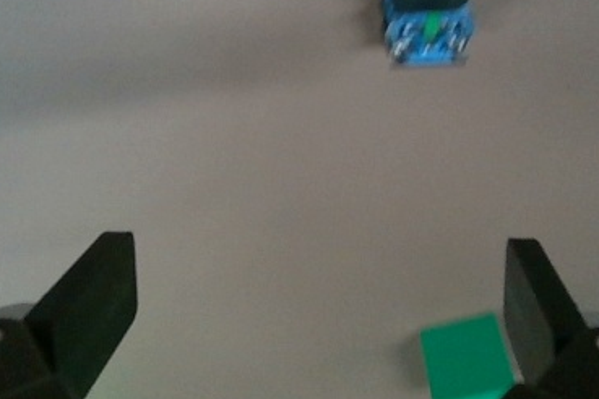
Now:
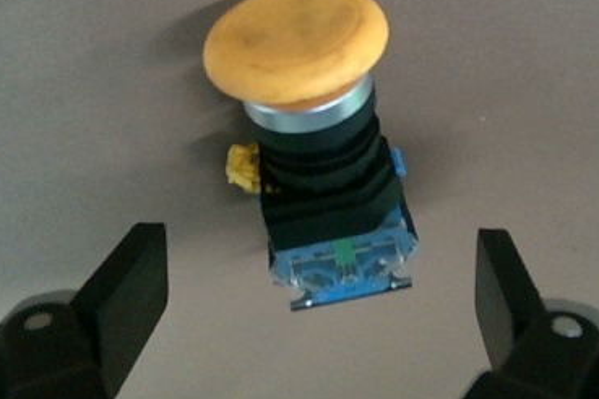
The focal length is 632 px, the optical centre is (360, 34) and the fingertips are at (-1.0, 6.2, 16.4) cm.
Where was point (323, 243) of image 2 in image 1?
[421, 13]
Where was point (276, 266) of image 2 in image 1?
[389, 30]
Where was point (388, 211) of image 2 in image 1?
[461, 3]
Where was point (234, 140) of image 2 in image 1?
out of view
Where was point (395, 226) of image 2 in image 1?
[464, 11]
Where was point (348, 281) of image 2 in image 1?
[430, 49]
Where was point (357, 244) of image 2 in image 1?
[441, 20]
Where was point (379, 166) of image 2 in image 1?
out of view
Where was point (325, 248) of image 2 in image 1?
[421, 19]
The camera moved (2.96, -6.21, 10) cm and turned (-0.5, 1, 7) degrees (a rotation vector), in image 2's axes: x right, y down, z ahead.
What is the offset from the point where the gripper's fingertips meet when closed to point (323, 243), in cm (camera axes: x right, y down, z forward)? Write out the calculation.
Match in image 1: (421, 13)
Lens distortion: small
With the camera's turn undone = (421, 13) rotated by (0.5, -1, -7) degrees = (407, 1)
Shift in y = 1 - 243 = -242 px
Pixels from centre = 1 - 34 = -33 px
Depth = (focal length · move down - pixels from centre · move ahead) / shift = (632 · (-6.21) - (-33) · 10) / (-242) = (-3924.72 - (-330)) / (-242) = -3594.72 / (-242) = 14.9 cm
Right of the camera = (x - centre x) · depth / focal length = (323 - 360) · 14.9 / 632 = -0.9 cm
Down from the camera = (y - centre y) · depth / focal length = (243 - 34) · 14.9 / 632 = 4.9 cm
From the fingertips = (right, down, depth) - fingertips = (-0.9, 4.9, 14.9) - (-1.0, 6.2, 16.4) = (0.1, -1.3, -1.5) cm
Is that point where the fingertips would close? maybe
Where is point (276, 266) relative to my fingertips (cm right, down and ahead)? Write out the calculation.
Match in image 1: (389, 30)
Lens distortion: small
With the camera's turn undone = (389, 30) rotated by (0.5, -1, -7) degrees = (377, 22)
Shift in y = 22 - 266 = -244 px
Pixels from centre = 22 - 34 = -12 px
Depth = (focal length · move down - pixels from centre · move ahead) / shift = (632 · (-6.21) - (-12) · 10) / (-244) = (-3924.72 - (-120)) / (-244) = -3804.72 / (-244) = 15.6 cm
Right of the camera = (x - centre x) · depth / focal length = (276 - 360) · 15.6 / 632 = -2.1 cm
Down from the camera = (y - centre y) · depth / focal length = (266 - 34) · 15.6 / 632 = 5.7 cm
From the fingertips = (right, down, depth) - fingertips = (-2.1, 5.7, 15.6) - (-1.0, 6.2, 16.4) = (-1.1, -0.5, -0.8) cm
Is that point where the fingertips would close? yes
